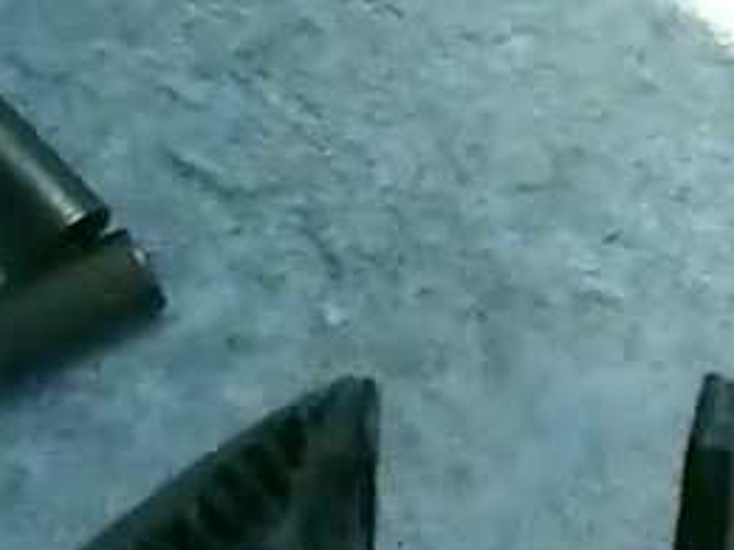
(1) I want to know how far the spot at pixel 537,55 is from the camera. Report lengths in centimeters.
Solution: Approximately 27.6 centimeters.
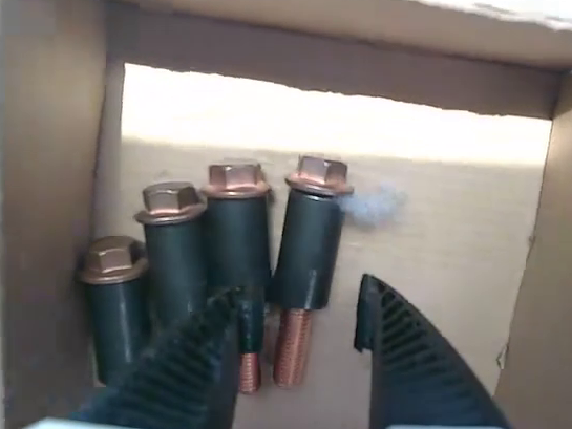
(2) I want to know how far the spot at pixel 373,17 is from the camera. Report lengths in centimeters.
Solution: Approximately 11.0 centimeters.
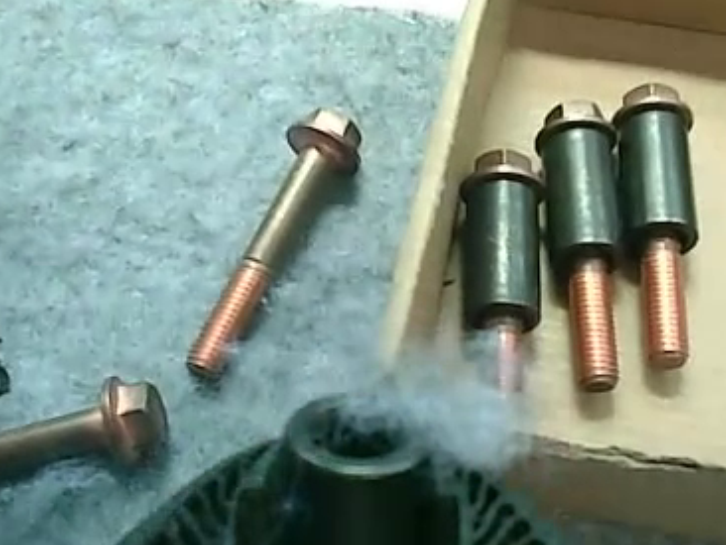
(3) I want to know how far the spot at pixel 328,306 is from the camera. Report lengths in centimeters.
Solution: Approximately 21.8 centimeters.
